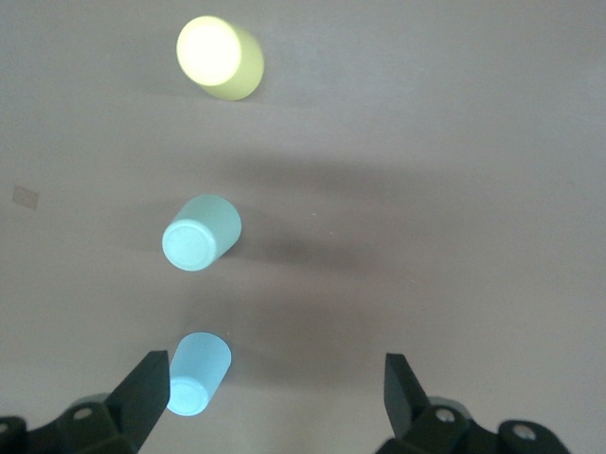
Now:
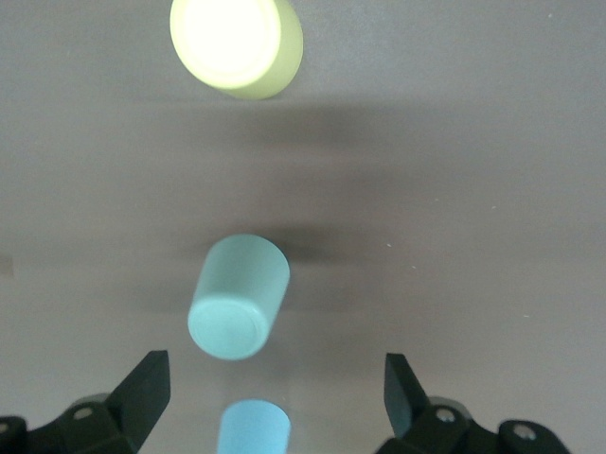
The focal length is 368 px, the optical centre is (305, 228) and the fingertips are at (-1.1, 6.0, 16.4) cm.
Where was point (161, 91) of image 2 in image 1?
[166, 86]
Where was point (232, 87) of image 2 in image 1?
[210, 85]
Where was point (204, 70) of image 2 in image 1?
[193, 72]
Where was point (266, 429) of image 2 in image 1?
[210, 353]
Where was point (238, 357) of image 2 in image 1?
[190, 269]
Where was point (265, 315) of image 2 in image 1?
[218, 246]
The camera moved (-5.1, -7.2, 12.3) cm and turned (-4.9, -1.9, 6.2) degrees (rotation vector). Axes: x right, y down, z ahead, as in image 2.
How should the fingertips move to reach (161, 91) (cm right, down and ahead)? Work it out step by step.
Match in image 1: (166, 86)
Lens distortion: small, but the shift is too small to rely on once the turn is undone
Depth by eye ≈ 27.2 cm
Right of the camera ≈ -10.7 cm
Down from the camera ≈ -10.3 cm
From the fingertips = (right, down, depth) − fingertips = (-10.7, -10.3, 27.2) − (-1.1, 6.0, 16.4) = (-9.6, -16.3, 10.8) cm
Would the fingertips close on that exact spot? no
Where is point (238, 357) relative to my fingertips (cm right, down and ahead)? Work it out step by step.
Match in image 1: (190, 269)
Lens distortion: small
Without the rotation = (190, 269) rotated by (4.9, 1.9, -6.2) degrees = (207, 248)
Shift in y = 248 − 357 = -109 px
Pixels from centre = 248 − 228 = 20 px
Depth = (focal length × move down − pixels from centre × move ahead) / shift = (368 × (-7.2) − 20 × 12.3) / (-109) = (-2649.6 − 246) / (-109) = -2895.6 / (-109) = 26.6 cm
Right of the camera = (x − centre x) × depth / focal length = (238 − 305) × 26.6 / 368 = -4.8 cm
Down from the camera = (y − centre y) × depth / focal length = (357 − 228) × 26.6 / 368 = 9.3 cm
From the fingertips = (right, down, depth) − fingertips = (-4.8, 9.3, 26.6) − (-1.1, 6.0, 16.4) = (-3.7, 3.3, 10.2) cm
Would the fingertips close on that exact spot? no
